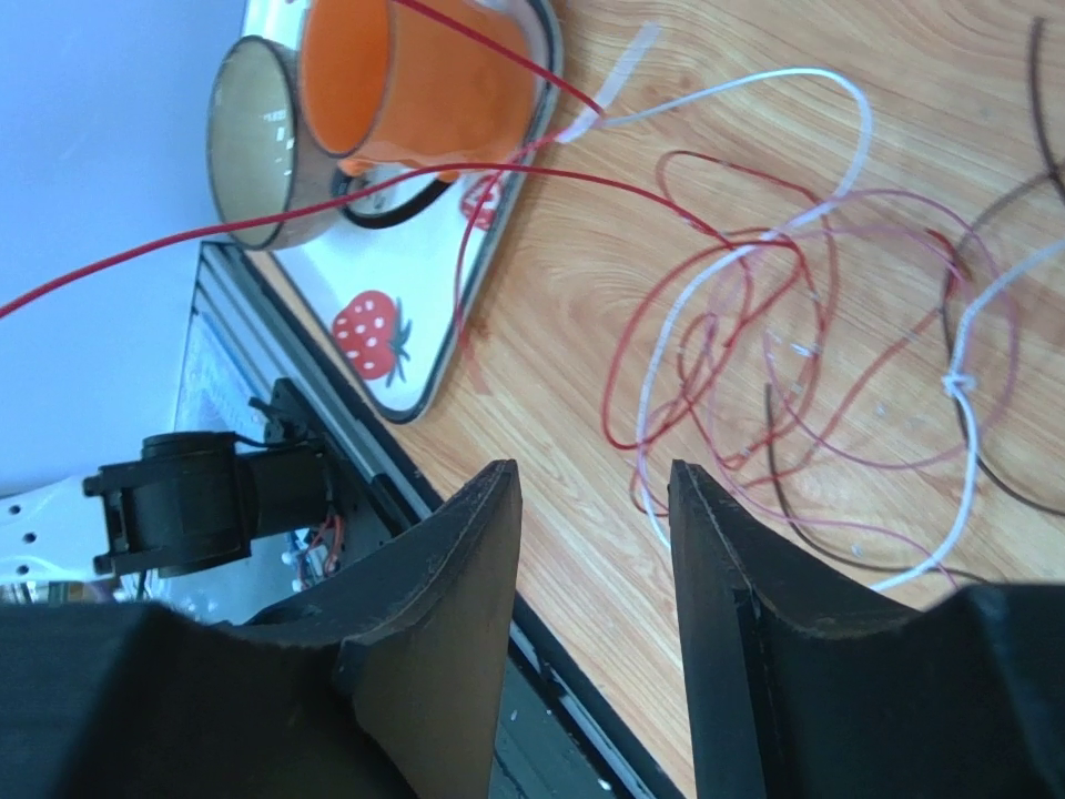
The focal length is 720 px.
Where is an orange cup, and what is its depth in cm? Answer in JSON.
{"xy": [418, 101], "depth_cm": 31.5}
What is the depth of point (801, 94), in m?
0.271
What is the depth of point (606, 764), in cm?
37.5
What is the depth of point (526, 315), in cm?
38.8
